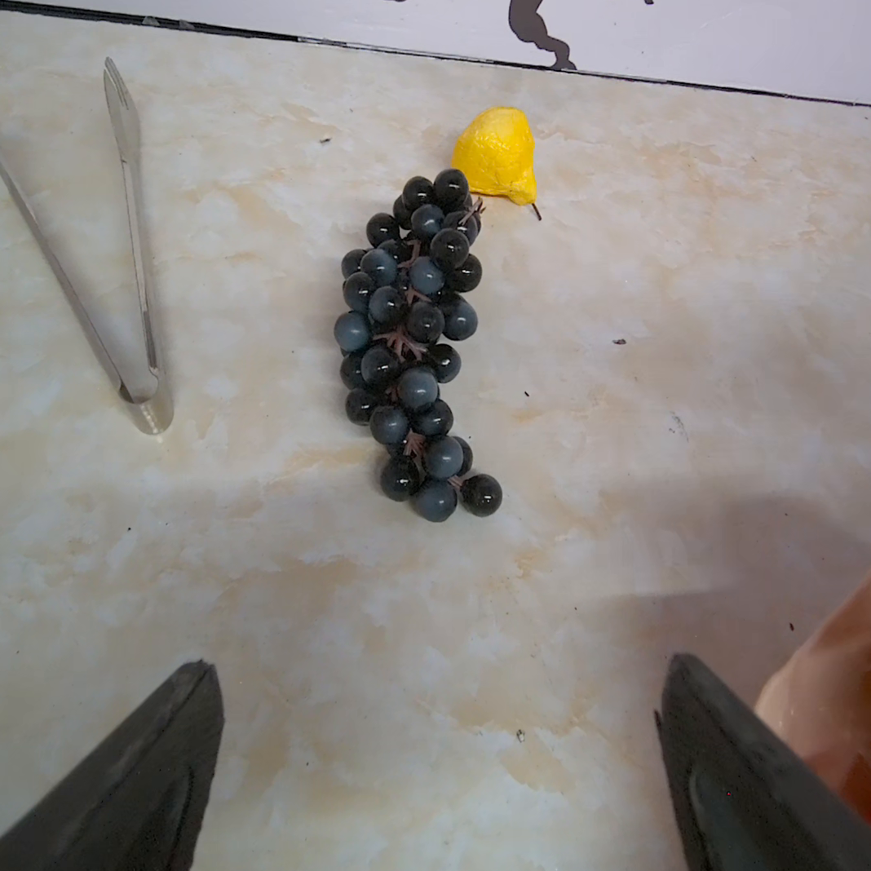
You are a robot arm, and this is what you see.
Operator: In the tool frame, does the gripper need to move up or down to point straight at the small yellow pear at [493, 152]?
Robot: Up
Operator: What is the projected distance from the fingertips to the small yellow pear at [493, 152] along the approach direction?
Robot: 31 cm
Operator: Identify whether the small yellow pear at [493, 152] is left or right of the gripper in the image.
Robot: Right
